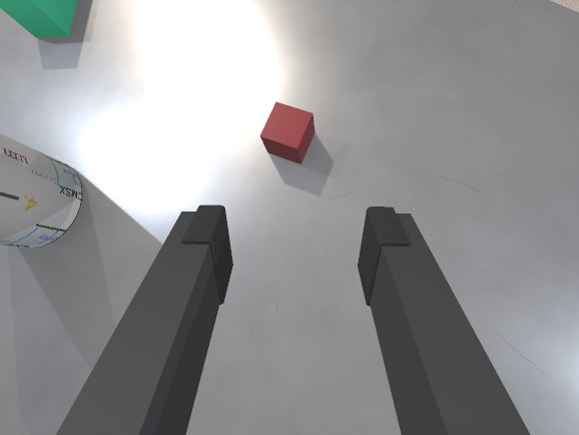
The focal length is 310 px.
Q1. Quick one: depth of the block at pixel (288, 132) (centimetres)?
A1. The block at pixel (288, 132) sits about 18.9 centimetres away.

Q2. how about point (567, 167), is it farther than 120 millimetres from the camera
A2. yes

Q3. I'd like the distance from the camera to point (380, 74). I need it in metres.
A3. The camera is 0.217 metres from point (380, 74).

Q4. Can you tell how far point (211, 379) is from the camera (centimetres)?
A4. About 18.9 centimetres from the camera.

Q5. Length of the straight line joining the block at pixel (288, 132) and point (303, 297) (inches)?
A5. Just about 4.0 inches.

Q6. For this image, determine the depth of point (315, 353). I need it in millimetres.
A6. The camera is 184 millimetres from point (315, 353).

